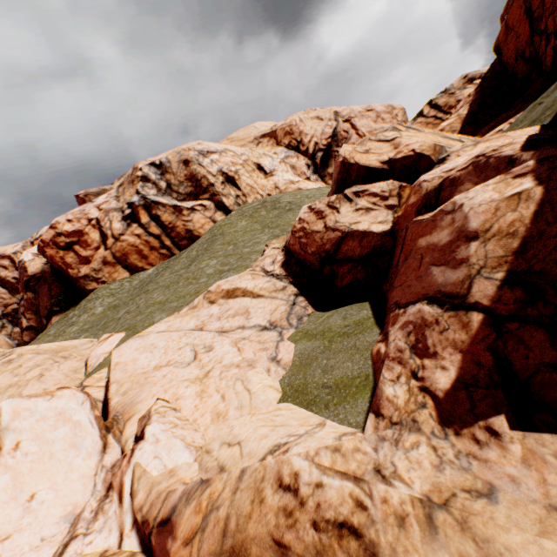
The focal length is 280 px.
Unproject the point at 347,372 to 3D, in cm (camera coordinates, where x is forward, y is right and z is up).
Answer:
(794, 197, -267)

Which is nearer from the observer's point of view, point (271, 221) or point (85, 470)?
point (85, 470)

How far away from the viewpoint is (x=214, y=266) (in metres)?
22.2

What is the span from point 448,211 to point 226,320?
9575 millimetres

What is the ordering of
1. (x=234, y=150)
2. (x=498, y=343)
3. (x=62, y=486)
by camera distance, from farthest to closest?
(x=234, y=150) → (x=62, y=486) → (x=498, y=343)

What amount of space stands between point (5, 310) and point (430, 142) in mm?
70815

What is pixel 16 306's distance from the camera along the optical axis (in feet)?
170

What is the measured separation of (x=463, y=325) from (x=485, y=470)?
2.57 meters

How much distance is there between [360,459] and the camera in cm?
470

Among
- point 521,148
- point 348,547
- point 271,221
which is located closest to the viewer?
point 348,547

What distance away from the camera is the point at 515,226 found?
18.2 ft

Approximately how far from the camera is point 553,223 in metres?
5.18

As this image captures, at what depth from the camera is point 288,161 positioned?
52469 mm

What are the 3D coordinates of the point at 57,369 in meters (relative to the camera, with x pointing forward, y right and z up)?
(14.78, -11.76, -4.83)

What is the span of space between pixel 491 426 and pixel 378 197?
10186 mm

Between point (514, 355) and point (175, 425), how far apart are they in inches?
304

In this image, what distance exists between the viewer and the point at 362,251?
11.7 metres

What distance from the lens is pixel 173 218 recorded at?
37062 mm

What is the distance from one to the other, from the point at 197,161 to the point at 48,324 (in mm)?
31846

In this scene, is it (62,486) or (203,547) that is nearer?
(203,547)

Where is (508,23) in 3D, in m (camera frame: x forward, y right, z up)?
(25.98, 21.48, 23.75)

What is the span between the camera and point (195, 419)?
26.0 feet

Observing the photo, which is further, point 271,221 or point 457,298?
point 271,221
